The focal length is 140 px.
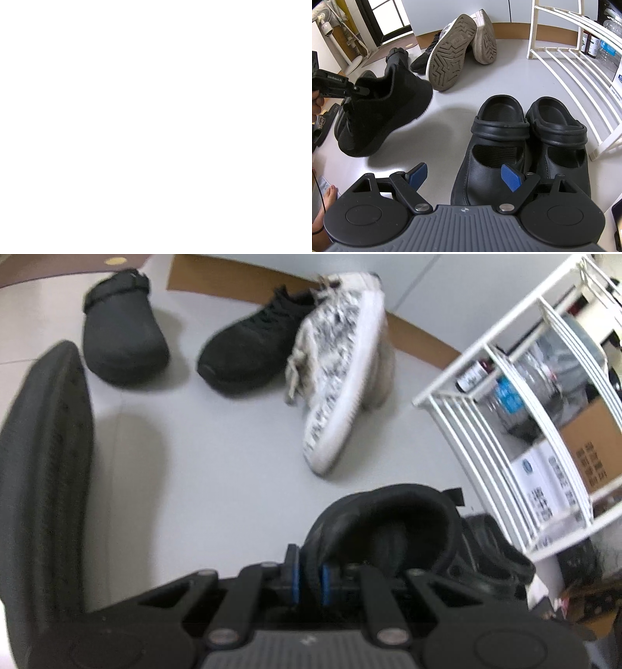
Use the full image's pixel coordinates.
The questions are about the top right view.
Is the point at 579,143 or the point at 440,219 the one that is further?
the point at 579,143

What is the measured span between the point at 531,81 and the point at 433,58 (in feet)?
0.925

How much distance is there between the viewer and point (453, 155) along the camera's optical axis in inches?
11.26

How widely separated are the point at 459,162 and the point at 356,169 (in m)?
0.306

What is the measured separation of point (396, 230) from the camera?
40 mm

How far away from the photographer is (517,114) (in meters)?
0.248

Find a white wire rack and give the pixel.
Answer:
[573, 68]

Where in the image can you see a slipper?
[323, 124]

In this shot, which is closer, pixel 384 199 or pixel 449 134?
pixel 384 199

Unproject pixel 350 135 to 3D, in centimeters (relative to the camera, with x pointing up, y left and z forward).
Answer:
(-0.7, 23.1, 22.0)

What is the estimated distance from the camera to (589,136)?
0.797 feet

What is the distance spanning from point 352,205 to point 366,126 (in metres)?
0.220

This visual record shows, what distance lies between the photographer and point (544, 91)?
13.44 inches

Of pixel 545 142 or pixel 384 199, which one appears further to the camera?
pixel 545 142

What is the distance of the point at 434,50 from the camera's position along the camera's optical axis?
33.8 centimetres

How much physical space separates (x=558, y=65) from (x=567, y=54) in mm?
147

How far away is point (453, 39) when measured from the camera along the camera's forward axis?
36.0 cm

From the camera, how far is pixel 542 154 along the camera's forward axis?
0.580 ft

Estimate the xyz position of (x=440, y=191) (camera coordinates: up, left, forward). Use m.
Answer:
(-0.111, 0.048, 0.249)
